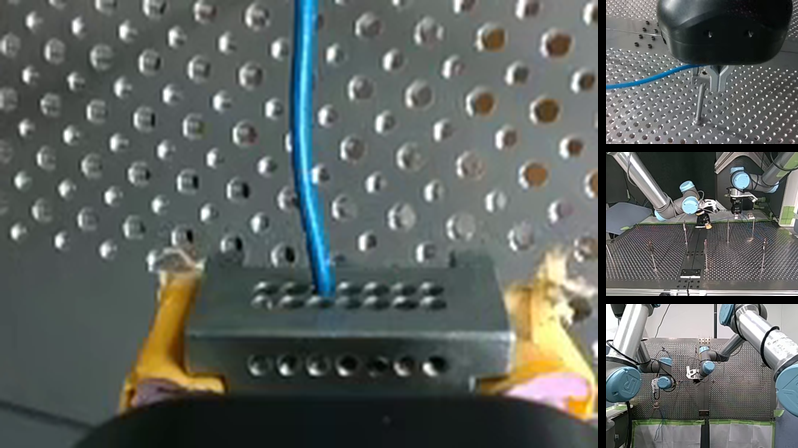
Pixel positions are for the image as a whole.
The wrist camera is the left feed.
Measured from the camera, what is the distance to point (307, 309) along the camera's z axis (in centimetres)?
11.6

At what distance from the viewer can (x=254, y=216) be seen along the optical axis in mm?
310

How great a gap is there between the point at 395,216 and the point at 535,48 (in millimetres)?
70

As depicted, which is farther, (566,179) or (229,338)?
(566,179)

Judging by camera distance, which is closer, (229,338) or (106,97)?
(229,338)

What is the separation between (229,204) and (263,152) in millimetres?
23

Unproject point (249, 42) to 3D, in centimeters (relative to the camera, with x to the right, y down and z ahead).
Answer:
(-1.7, -6.3, 30.4)

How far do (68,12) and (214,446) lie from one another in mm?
278

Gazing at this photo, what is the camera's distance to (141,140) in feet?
1.057

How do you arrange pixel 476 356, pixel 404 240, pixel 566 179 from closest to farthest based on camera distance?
pixel 476 356, pixel 566 179, pixel 404 240

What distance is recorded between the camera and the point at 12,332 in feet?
1.152

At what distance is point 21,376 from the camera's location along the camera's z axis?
0.351 m

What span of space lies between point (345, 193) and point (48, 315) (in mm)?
132

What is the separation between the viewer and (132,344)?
0.331m

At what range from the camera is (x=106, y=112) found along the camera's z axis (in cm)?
32.8

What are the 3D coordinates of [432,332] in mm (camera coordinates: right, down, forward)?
(17, 14, 109)

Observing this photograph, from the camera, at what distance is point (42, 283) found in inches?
13.55

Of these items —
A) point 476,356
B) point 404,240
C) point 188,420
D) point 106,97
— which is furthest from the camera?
point 106,97

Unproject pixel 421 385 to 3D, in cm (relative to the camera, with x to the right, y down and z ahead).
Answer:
(1.6, 2.1, 11.3)

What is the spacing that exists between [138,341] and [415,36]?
0.497ft

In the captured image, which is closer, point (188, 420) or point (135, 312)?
point (188, 420)

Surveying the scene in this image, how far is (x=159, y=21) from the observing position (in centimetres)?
31.6

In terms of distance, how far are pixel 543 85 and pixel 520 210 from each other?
0.039 metres
